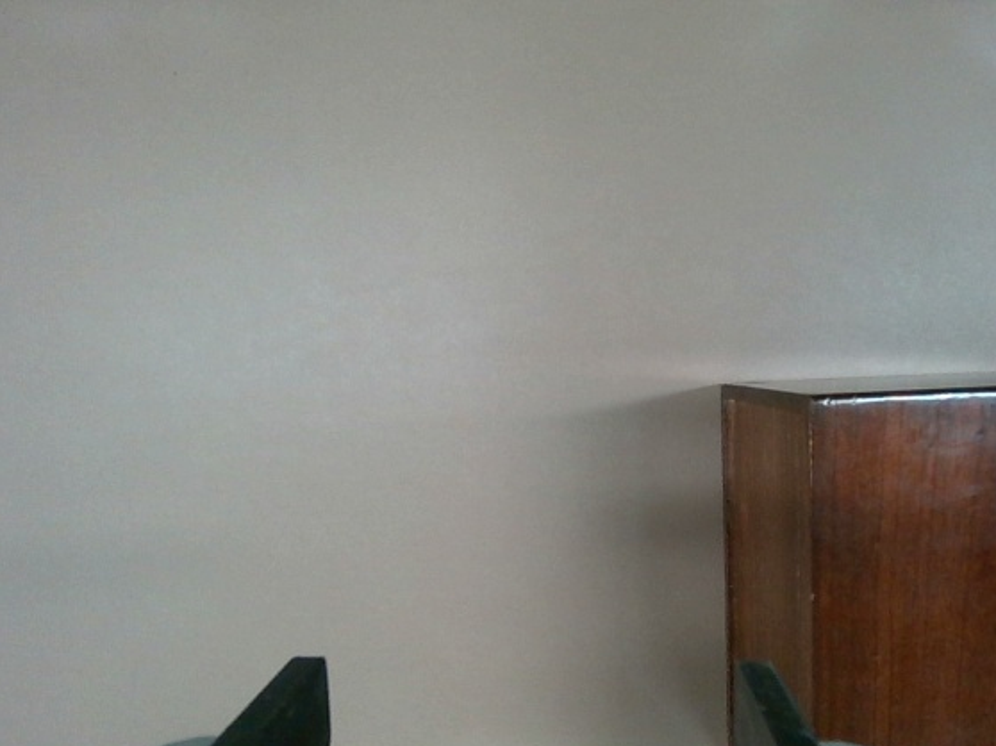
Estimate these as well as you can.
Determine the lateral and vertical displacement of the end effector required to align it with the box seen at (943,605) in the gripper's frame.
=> Right by 22.0 cm / down by 5.5 cm
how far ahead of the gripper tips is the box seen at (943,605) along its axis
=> 22.4 cm
